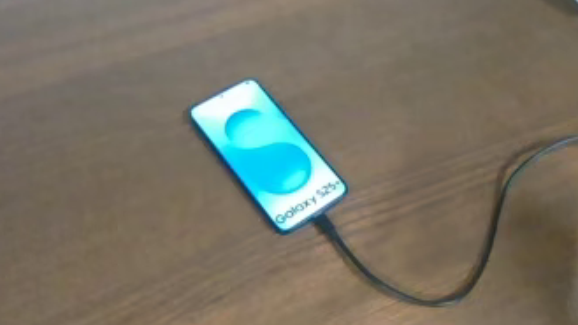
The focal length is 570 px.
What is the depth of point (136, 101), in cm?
54.7
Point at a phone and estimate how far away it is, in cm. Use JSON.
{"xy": [294, 185], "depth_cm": 51.2}
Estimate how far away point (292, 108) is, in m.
0.562
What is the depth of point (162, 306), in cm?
45.6
